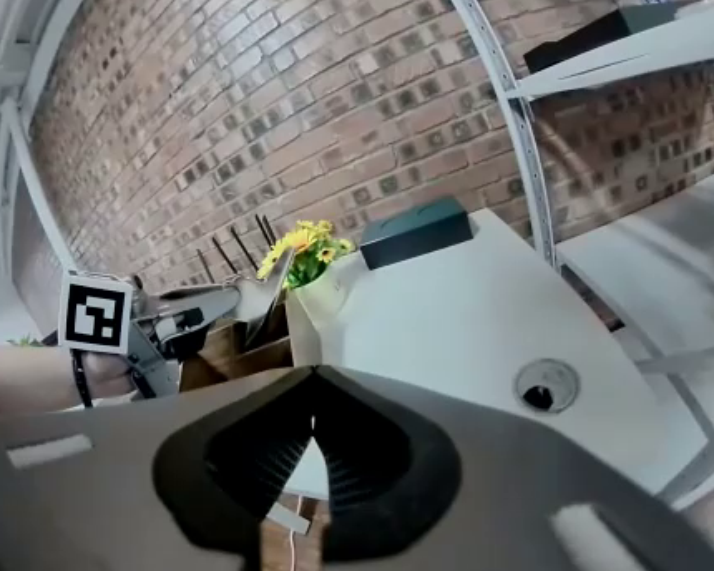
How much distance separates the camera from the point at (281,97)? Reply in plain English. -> From the look of it, the point at (281,97) is 52.3cm from the camera.
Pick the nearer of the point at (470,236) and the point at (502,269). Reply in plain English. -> Weighing the point at (470,236) against the point at (502,269) for camera distance, the nearer is the point at (502,269).
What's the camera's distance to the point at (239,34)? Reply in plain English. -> The camera is separated from the point at (239,34) by 42.8cm.
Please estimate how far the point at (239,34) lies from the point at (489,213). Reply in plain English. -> The point at (239,34) and the point at (489,213) are 81.4cm apart.
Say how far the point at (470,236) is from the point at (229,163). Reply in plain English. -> The straight-line distance between the point at (470,236) and the point at (229,163) is 68.8cm.
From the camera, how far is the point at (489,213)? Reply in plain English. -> The point at (489,213) appears at a camera distance of 56.6cm.
